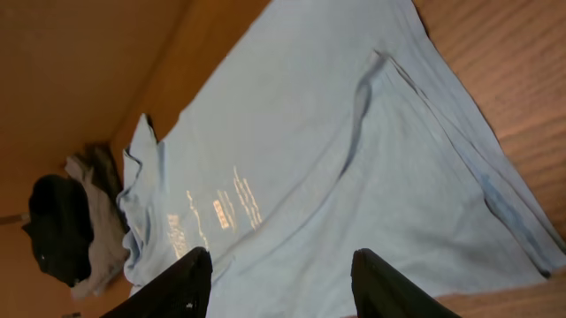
the spot at <363, 239> depth (from camera):
26.7 centimeters
depth of the spot at <253, 68>:
35.3 centimeters
nearest pick (the spot at <451, 27>, the spot at <250, 251>):
the spot at <451, 27>
depth of the spot at <379, 223>:
25.6 centimeters
the spot at <276, 124> depth estimate:
33.1 centimeters
distance camera to the spot at <279, 161>:
33.1 centimeters
real distance the spot at <253, 68> to the spot at <363, 239>:
23.3 centimeters
